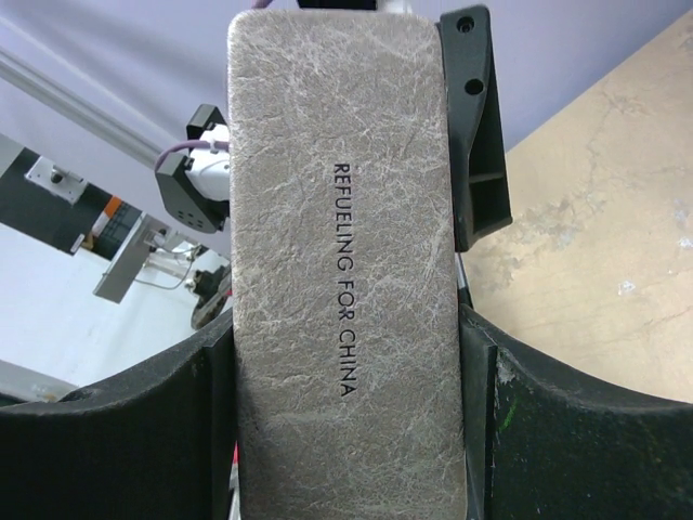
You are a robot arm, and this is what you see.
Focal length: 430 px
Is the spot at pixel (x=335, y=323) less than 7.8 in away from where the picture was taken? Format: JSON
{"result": true}
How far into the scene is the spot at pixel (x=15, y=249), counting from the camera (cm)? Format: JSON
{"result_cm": 239.4}
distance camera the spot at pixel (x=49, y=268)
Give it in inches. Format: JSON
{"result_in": 97.6}
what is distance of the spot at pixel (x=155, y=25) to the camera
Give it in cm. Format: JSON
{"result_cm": 62.6}
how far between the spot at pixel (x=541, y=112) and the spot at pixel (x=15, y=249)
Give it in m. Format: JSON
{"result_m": 2.816}
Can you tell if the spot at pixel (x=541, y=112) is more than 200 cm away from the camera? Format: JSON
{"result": false}
